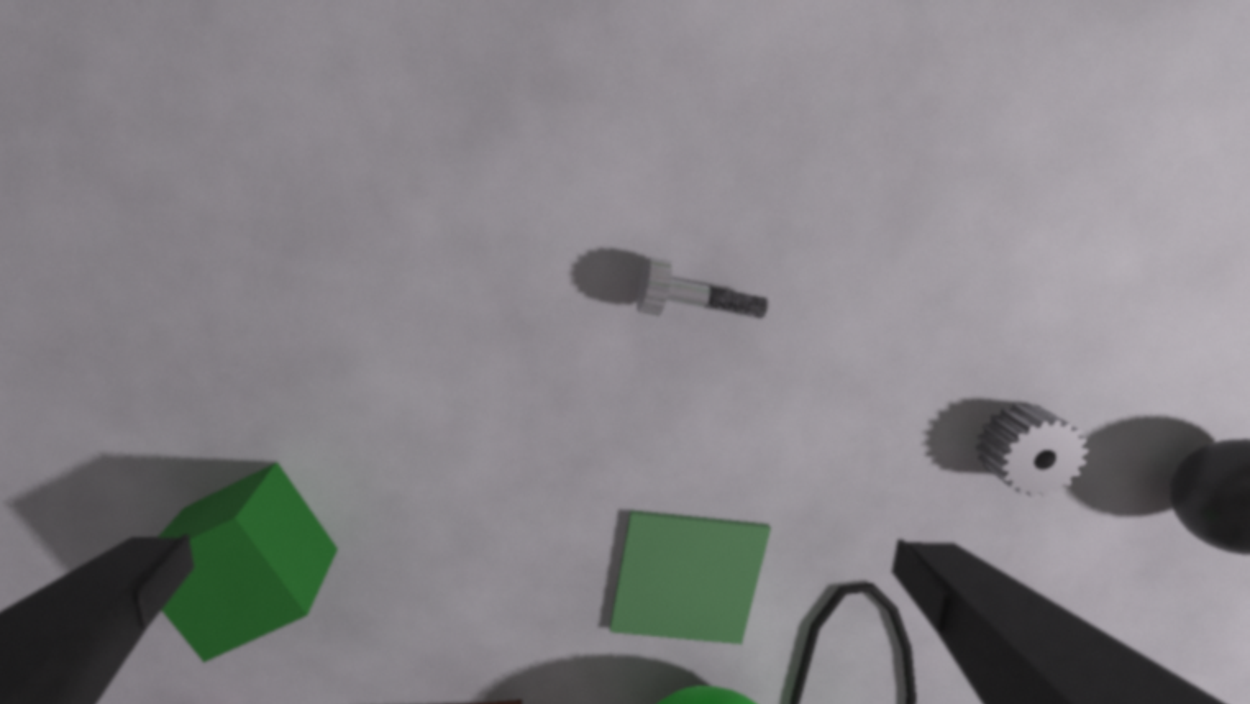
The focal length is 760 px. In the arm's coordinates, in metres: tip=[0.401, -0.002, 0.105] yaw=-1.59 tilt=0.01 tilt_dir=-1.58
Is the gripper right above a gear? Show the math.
Gear: pixel (1031, 448)
Spot straight below the gripper: (541, 301)
Offset right in the picture: about 0.178 m
Offset up in the picture: about -0.048 m
Picture right, in the arm's axes = (cos(yaw), sin(yaw)) = (cos(-1.59), sin(-1.59)) = (-0.019, -1.000)
Picture up, in the arm's axes = (-sin(yaw), cos(yaw)) = (1.000, -0.019)
Move = offset right * picture right + offset up * picture up = 0.178 * (-0.019, -1.000) + (-0.048) * (1.000, -0.019) = (-0.051, -0.177) m
Target = tip + move = (0.401, -0.002) + (-0.051, -0.177) = (0.350, -0.179) m
Distance to move = sqrt((-0.051)^2 + (-0.177)^2) = 0.184 m
Lined up (within 0.02 m)? 0.184 >= 0.02, so no
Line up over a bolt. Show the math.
Bolt: pixel (691, 292)
Spot straight below the gripper: (541, 301)
Offset right in the picture: about 0.051 m
Offset up in the picture: about 0.007 m
Picture right, in the arm's axes = (cos(yaw), sin(yaw)) = (cos(-1.59), sin(-1.59)) = (-0.019, -1.000)
Picture up, in the arm's axes = (-sin(yaw), cos(yaw)) = (1.000, -0.019)
Move = offset right * picture right + offset up * picture up = 0.051 * (-0.019, -1.000) + 0.007 * (1.000, -0.019) = (0.006, -0.051) m
Target = tip + move = (0.401, -0.002) + (0.006, -0.051) = (0.407, -0.053) m
Distance to move = sqrt(0.006^2 + (-0.051)^2) = 0.051 m
Lined up already (within 0.02 m)? 0.051 >= 0.02, so no
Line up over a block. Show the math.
Block: pixel (248, 563)
Spot straight below the gripper: (541, 301)
Offset right in the picture: about -0.097 m
Offset up in the picture: about -0.081 m
Picture right, in the arm's axes = (cos(yaw), sin(yaw)) = (cos(-1.59), sin(-1.59)) = (-0.019, -1.000)
Picture up, in the arm's axes = (-sin(yaw), cos(yaw)) = (1.000, -0.019)
Move = offset right * picture right + offset up * picture up = -0.097 * (-0.019, -1.000) + (-0.081) * (1.000, -0.019) = (-0.079, 0.099) m
Target = tip + move = (0.401, -0.002) + (-0.079, 0.099) = (0.322, 0.097) m
Distance to move = sqrt((-0.079)^2 + 0.099^2) = 0.127 m
Lined up already (within 0.02 m)? 0.127 >= 0.02, so no
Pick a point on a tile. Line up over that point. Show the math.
Tile: pixel (688, 576)
Spot straight below the gripper: (541, 301)
Offset right in the picture: about 0.061 m
Offset up in the picture: about -0.112 m
Picture right, in the arm's axes = (cos(yaw), sin(yaw)) = (cos(-1.59), sin(-1.59)) = (-0.019, -1.000)
Picture up, in the arm's axes = (-sin(yaw), cos(yaw)) = (1.000, -0.019)
Move = offset right * picture right + offset up * picture up = 0.061 * (-0.019, -1.000) + (-0.112) * (1.000, -0.019) = (-0.113, -0.059) m
Target = tip + move = (0.401, -0.002) + (-0.113, -0.059) = (0.288, -0.061) m
Distance to move = sqrt((-0.113)^2 + (-0.059)^2) = 0.127 m
Lined up already (within 0.02 m)? 0.127 >= 0.02, so no
